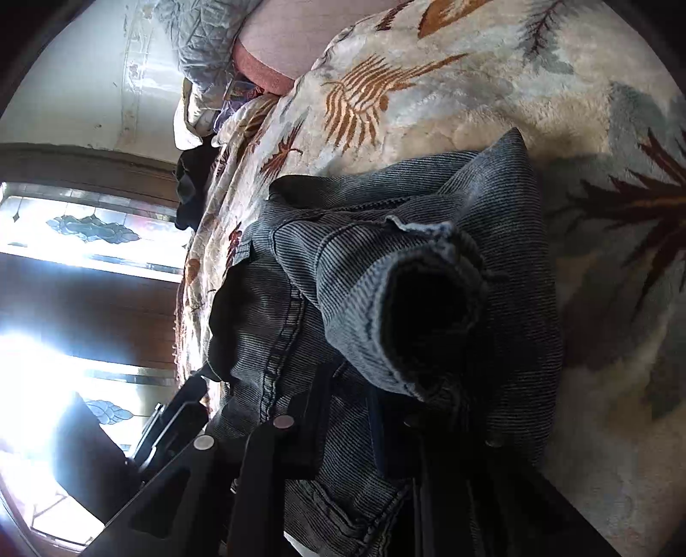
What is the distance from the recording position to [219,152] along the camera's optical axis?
640mm

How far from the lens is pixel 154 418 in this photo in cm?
16.4

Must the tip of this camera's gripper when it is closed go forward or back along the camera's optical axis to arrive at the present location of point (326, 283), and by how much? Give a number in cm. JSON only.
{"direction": "back", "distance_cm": 3.5}

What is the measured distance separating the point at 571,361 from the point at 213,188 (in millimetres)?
775

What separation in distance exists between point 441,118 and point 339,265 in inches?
3.71

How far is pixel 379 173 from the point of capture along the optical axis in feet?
0.45

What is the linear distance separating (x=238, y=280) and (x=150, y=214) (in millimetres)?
1237

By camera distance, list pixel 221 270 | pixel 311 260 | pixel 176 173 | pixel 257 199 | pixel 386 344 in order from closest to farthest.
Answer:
pixel 386 344, pixel 311 260, pixel 257 199, pixel 221 270, pixel 176 173

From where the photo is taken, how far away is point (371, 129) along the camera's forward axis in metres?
0.17

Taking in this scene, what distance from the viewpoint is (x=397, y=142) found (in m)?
0.13

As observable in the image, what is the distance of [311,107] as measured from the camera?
0.26 metres

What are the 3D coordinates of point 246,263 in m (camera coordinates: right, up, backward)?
(-0.066, 0.025, -0.162)

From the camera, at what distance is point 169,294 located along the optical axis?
102.1 cm

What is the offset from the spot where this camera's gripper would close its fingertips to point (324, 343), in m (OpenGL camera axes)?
(-0.012, 0.016, 0.003)

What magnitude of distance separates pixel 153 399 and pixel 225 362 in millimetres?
1256

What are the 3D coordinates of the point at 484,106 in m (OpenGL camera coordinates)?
(0.067, 0.096, -0.090)

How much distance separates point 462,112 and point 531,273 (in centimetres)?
8.8

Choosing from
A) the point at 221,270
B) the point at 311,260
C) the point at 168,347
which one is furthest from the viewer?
the point at 168,347

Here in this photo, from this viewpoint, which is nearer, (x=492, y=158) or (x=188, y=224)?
(x=492, y=158)

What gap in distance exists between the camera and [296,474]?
0.06m

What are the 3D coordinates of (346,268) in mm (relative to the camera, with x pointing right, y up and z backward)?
(0, 11, -89)

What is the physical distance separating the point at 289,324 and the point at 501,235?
10.8 centimetres

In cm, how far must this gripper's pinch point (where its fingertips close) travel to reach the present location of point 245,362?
6.4

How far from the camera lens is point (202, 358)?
408 mm

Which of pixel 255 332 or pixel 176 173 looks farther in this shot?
pixel 176 173

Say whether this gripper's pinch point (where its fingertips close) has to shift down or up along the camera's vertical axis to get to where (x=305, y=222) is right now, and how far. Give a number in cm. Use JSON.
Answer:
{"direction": "up", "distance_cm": 7.4}

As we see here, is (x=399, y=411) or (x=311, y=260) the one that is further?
(x=311, y=260)
